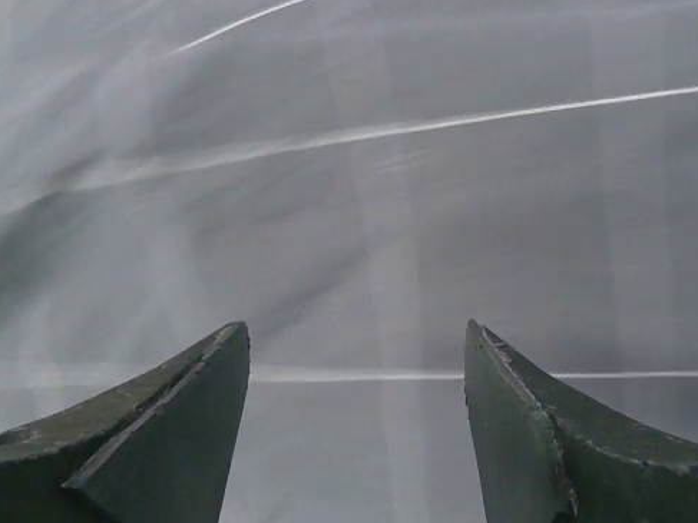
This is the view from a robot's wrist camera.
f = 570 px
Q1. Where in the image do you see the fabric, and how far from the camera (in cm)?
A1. <377, 171>, 22.3 centimeters

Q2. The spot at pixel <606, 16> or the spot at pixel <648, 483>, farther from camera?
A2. The spot at pixel <606, 16> is the farther one.

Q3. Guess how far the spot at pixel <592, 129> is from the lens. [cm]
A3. 19.4 centimeters, roughly.

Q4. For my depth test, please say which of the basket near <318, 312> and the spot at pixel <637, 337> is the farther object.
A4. The camera can't see the basket from here.

